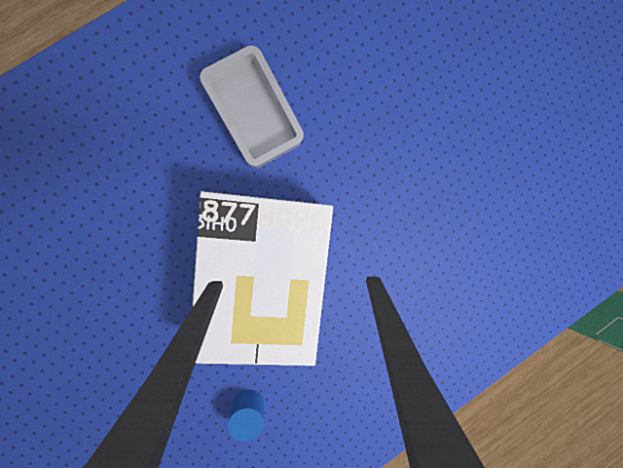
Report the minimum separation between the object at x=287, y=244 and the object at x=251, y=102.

0.026 m

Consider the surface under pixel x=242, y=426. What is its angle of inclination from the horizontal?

0°

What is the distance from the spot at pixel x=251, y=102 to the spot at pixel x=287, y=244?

0.131 m

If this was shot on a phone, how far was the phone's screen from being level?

11°

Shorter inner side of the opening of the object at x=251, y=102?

0.043 m

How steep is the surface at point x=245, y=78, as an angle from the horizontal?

0°

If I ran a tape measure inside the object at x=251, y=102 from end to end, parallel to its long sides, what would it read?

0.074 m

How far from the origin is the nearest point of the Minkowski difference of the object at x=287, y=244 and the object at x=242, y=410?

0.056 m

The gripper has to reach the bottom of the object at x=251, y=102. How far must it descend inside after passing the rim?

0.017 m

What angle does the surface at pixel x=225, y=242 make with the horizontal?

0°

